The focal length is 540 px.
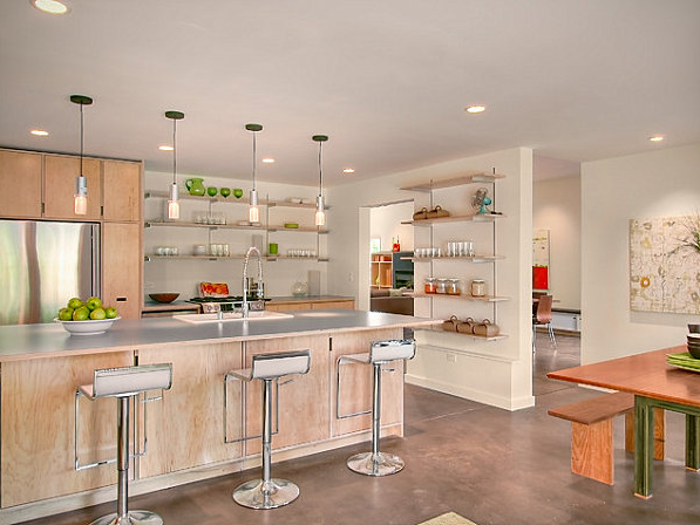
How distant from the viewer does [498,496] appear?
3179mm

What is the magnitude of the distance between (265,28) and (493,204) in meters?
3.46

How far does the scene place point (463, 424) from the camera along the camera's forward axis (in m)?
4.61

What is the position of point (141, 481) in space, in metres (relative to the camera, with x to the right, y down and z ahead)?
(-1.25, 1.31, 3.21)

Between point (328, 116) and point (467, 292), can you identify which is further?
point (467, 292)

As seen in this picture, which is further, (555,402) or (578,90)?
(555,402)

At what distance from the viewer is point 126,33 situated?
8.48ft

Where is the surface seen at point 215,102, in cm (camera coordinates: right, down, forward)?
(-93, -110, 369)

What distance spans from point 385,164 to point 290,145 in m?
1.35

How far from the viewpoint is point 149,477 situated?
324cm

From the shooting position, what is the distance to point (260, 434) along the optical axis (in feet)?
12.0

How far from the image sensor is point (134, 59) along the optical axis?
2.91m

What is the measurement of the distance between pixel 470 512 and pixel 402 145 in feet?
10.6

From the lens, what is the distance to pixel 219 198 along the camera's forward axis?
6.69 m

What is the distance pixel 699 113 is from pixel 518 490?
3.07 m

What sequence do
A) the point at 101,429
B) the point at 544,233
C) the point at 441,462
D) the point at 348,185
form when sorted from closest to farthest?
the point at 101,429 < the point at 441,462 < the point at 348,185 < the point at 544,233

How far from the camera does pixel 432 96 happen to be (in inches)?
140

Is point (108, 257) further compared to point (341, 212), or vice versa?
point (341, 212)

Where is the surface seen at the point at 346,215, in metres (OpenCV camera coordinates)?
(-0.05, -0.67, 7.57)

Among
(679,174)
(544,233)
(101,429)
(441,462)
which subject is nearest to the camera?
(101,429)

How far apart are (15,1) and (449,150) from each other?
3.84 m

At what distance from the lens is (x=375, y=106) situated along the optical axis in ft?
12.4

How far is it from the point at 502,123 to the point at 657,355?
2.06 m
